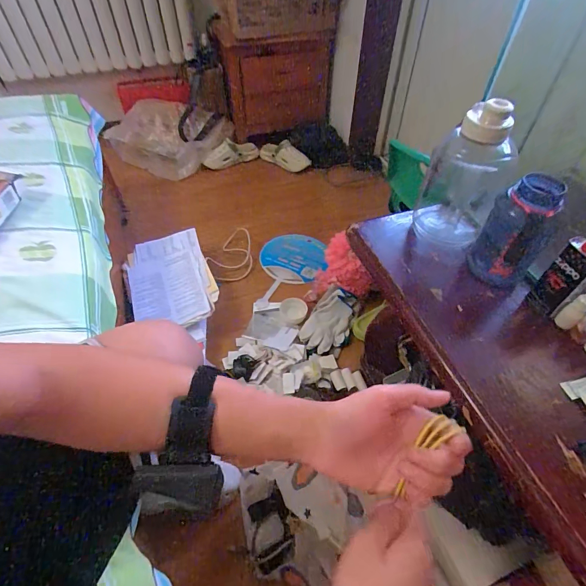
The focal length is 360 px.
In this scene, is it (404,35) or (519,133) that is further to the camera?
(404,35)

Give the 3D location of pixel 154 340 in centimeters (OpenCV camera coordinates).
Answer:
(-14.7, 5.0, 38.0)

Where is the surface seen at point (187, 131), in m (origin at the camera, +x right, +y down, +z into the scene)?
(-0.472, -0.719, 1.596)

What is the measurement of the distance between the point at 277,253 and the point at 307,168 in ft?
2.160

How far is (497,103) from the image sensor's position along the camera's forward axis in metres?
0.505

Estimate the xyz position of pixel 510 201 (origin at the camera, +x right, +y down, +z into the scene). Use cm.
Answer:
(33.1, -13.9, 54.6)

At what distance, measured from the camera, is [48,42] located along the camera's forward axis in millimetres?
1382

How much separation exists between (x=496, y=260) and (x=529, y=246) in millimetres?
47

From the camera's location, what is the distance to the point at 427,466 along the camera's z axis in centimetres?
29.3

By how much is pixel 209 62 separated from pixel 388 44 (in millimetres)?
717

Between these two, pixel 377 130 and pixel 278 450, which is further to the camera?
pixel 377 130

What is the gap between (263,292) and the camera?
4.111 ft

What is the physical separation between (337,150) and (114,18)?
106.1 cm

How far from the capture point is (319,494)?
654mm

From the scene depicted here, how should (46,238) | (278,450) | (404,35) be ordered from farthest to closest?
(404,35)
(46,238)
(278,450)

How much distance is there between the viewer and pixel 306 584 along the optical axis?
70.4 centimetres

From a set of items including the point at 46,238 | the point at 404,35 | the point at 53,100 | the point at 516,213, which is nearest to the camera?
the point at 516,213

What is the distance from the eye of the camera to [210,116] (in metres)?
1.656

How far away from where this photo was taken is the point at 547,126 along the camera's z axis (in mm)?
995

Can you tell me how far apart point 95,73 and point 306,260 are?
1.197 metres

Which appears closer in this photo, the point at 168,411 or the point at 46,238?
the point at 168,411

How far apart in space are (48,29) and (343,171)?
4.238 ft

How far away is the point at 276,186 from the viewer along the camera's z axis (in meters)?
1.671
